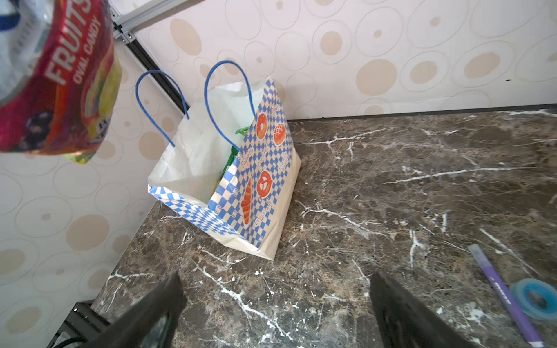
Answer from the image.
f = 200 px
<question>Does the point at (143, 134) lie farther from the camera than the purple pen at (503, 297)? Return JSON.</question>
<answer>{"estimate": true}</answer>
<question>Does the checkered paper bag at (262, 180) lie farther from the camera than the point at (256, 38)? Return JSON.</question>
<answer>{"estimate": false}</answer>
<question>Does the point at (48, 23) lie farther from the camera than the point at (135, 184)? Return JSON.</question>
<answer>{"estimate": false}</answer>
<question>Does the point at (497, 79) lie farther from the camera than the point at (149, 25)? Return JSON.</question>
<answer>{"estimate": false}</answer>
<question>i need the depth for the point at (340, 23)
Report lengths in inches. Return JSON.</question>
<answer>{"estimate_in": 18.9}</answer>
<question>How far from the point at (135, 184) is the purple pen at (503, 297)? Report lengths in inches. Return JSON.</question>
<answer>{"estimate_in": 39.2}</answer>
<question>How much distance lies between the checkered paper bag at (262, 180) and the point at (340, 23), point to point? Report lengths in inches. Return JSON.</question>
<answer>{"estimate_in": 16.2}</answer>
